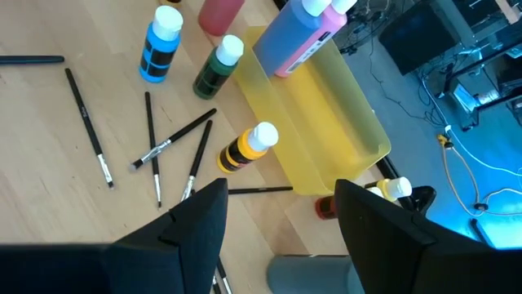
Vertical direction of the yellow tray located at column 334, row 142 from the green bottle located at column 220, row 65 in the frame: down
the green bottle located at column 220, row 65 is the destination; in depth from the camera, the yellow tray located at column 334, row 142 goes closer
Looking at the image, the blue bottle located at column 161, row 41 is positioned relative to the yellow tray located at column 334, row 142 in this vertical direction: up.
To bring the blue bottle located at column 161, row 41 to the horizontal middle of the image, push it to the right.
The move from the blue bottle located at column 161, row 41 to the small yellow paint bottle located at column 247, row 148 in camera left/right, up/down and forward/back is 3.5 inches right, 4.4 inches down and 0.5 inches forward.
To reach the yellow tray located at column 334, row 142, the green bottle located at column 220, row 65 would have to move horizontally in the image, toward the right.
